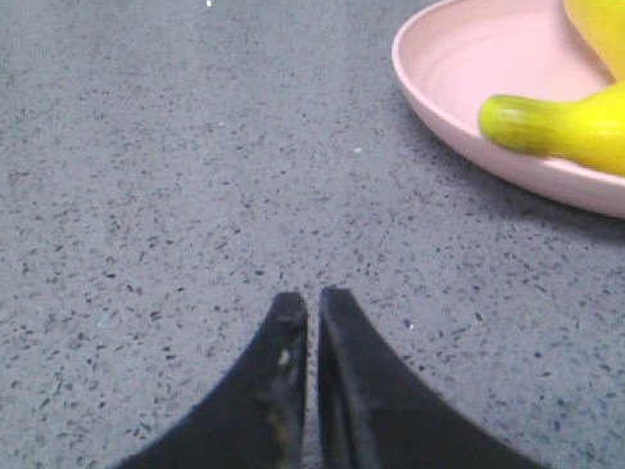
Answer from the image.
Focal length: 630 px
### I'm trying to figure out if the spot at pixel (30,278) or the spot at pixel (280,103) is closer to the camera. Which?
The nearer one is the spot at pixel (30,278).

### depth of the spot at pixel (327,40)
I'd estimate 13.9 inches.

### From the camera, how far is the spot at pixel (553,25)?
About 13.0 inches from the camera.

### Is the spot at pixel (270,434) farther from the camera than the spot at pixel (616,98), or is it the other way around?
That's the spot at pixel (616,98).

